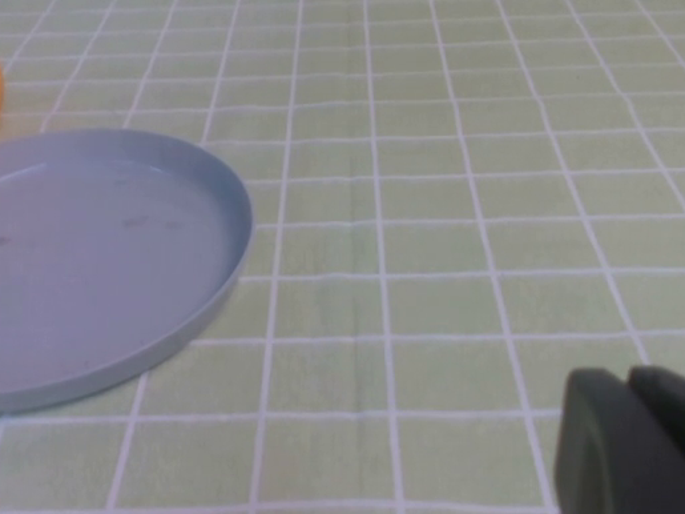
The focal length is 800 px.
Please report the distance between the lens and the surface at <583, 405>.
105 mm

Estimate the distance from the camera to the surface at <137, 60>.
543 mm

Depth reading at the surface at <112, 60>?
545 mm

Estimate the camera's range to the surface at <617, 69>.
506 mm

